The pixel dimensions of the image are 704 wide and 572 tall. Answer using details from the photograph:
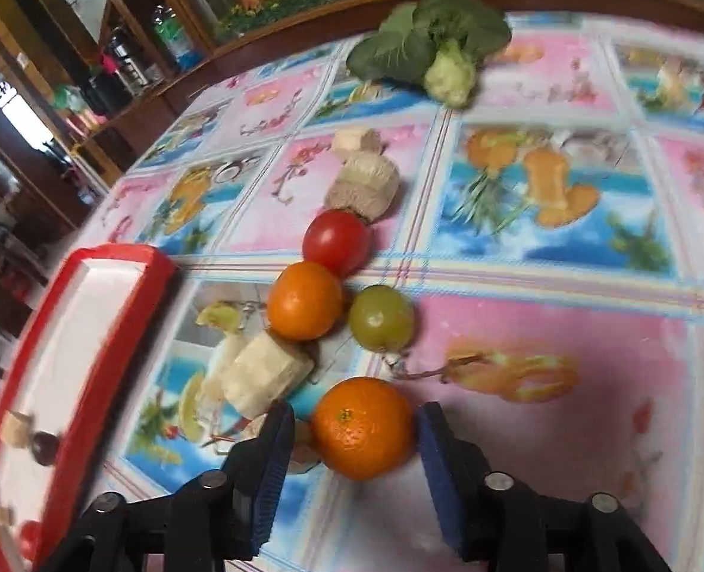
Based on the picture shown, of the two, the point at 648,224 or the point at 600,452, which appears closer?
the point at 600,452

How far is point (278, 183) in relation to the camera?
0.261 meters

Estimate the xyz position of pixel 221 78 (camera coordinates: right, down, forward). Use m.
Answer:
(-0.497, -0.810, 1.190)

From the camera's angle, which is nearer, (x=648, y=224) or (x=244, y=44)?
(x=648, y=224)

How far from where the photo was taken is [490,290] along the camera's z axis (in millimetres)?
149

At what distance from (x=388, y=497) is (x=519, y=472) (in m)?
0.048

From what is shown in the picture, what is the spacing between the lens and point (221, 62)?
3.699ft

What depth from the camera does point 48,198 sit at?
256.6 centimetres

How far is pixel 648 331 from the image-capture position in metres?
0.111

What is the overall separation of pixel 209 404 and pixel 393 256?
0.385ft

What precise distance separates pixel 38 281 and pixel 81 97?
7.597 ft

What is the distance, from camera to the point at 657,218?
0.135 m

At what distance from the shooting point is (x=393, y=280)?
16.9 cm

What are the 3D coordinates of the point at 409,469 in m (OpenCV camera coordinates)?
(0.021, 0.065, 0.118)

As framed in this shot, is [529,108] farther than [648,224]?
Yes

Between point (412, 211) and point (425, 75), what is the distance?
0.126 metres

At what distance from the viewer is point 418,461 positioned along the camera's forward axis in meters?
0.119
